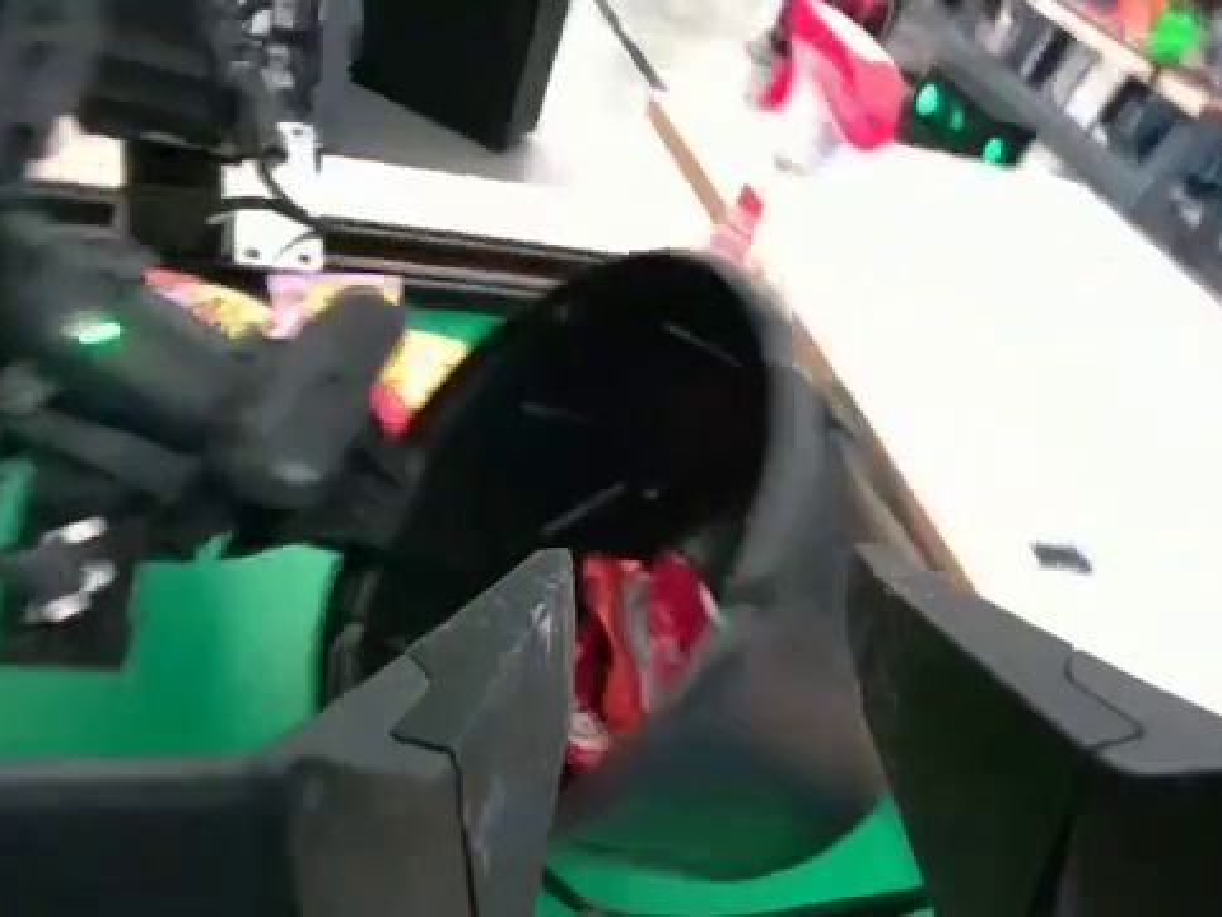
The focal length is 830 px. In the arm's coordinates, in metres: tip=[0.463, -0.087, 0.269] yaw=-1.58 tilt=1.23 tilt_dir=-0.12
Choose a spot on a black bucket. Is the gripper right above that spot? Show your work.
Black bucket: at (619, 434)
Where the gripper would land: below the picture
Error right in the picture ≈ 0.021 m
Error up in the picture ≈ 0.174 m
Picture right, in the arm's axes = (cos(yaw), sin(yaw)) = (cos(-1.58), sin(-1.58)) = (-0.009, -1.000)
Picture up, in the arm's axes = (-sin(yaw), cos(yaw)) = (1.000, -0.009)
Move = error right × picture right + error up × picture up = 0.021 × (-0.009, -1.000) + 0.174 × (1.000, -0.009) = (0.174, -0.023) m
New position = tip + move = (0.463, -0.087) + (0.174, -0.023) = (0.637, -0.110) m
Length of the move = √(0.174² + (-0.023)²) = 0.176 m
Lined up (within 0.02 m)? 0.176 ≥ 0.02, so no
